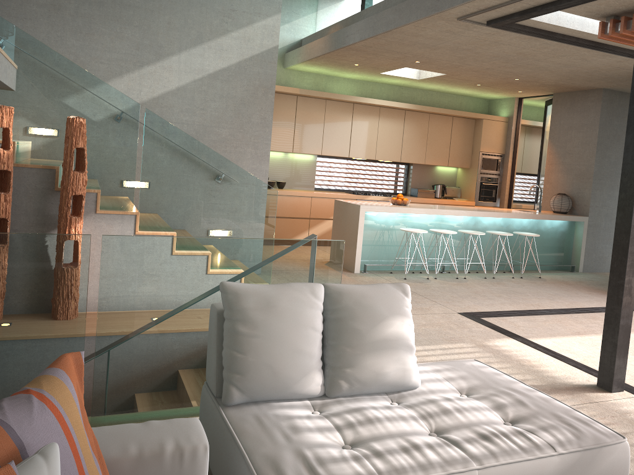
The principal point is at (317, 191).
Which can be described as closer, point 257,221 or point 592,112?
point 257,221

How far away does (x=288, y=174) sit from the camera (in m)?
9.54

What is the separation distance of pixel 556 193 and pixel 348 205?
415 centimetres

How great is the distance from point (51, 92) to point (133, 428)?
11.7ft

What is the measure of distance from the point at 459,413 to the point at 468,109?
9.27m

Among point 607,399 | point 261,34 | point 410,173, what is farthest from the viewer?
point 410,173

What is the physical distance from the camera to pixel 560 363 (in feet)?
14.1

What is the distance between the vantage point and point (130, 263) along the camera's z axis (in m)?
2.75

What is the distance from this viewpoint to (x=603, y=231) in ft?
29.2

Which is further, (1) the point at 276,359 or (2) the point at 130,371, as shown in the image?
(2) the point at 130,371

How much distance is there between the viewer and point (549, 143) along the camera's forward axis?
9575 mm

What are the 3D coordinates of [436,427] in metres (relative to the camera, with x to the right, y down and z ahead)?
(0.49, 0.97, 2.23)

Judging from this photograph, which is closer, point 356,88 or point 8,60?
point 8,60

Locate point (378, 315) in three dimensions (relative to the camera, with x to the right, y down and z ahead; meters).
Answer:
(0.28, 0.57, 2.53)

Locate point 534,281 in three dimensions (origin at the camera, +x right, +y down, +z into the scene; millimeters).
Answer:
(3035, 1261, 7652)

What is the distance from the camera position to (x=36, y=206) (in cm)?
439

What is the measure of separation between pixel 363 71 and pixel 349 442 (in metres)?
7.50

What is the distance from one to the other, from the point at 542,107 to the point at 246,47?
7.68 metres

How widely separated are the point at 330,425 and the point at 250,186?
127 inches

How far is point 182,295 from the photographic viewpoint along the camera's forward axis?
2.87 m

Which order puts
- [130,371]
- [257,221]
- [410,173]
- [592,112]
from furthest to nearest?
[410,173], [592,112], [257,221], [130,371]

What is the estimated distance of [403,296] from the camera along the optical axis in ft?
8.69

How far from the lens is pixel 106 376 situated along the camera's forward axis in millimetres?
2752
